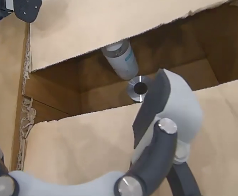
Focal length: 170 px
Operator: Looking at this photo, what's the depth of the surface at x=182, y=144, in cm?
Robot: Depth: 9.2 centimetres.
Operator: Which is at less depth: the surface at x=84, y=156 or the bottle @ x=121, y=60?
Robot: The surface at x=84, y=156 is nearer the lens.
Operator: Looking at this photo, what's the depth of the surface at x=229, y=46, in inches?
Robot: 8.3 inches.
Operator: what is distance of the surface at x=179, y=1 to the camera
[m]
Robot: 0.154 metres.
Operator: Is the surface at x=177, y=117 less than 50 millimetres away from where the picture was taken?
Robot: no
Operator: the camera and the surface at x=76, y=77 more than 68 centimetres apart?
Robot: no
